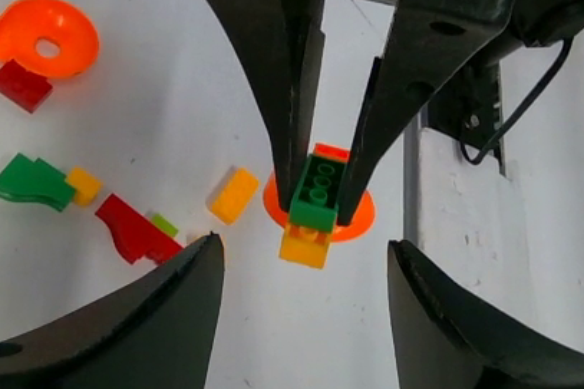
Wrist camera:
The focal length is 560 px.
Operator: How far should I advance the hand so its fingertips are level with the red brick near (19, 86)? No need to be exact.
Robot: 0.13 meters.
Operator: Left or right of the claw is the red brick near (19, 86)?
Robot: Left.
